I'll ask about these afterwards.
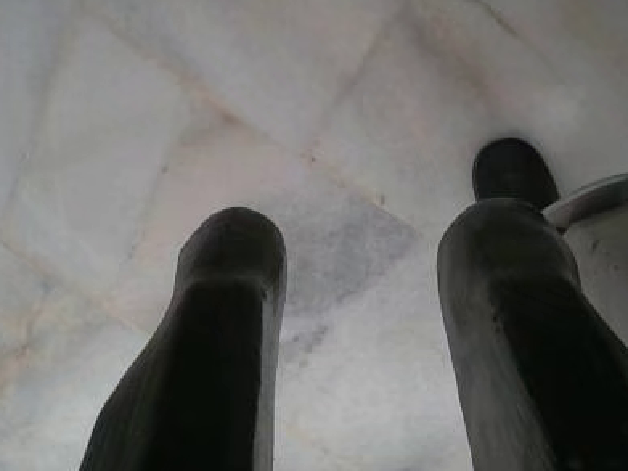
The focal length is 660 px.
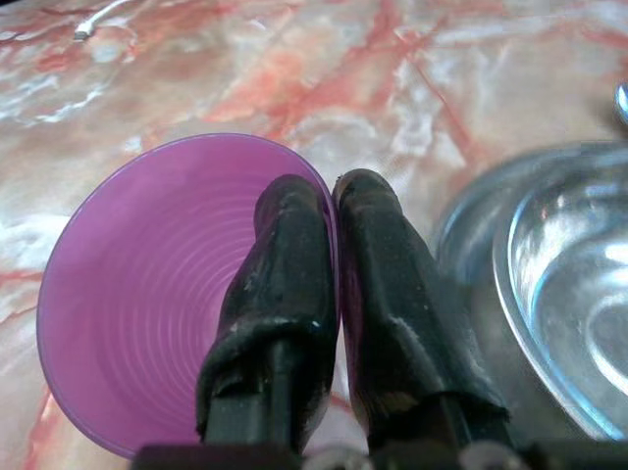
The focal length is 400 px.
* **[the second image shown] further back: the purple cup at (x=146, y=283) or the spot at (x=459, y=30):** The spot at (x=459, y=30).
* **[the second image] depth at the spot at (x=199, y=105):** 323 mm.
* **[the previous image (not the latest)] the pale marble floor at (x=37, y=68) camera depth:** 625 mm.
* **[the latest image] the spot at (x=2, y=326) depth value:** 204 mm.
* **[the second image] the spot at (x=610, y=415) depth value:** 147 mm.
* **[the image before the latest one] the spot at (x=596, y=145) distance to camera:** 557 mm.
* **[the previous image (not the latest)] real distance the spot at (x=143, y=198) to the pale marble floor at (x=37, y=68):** 159 mm.
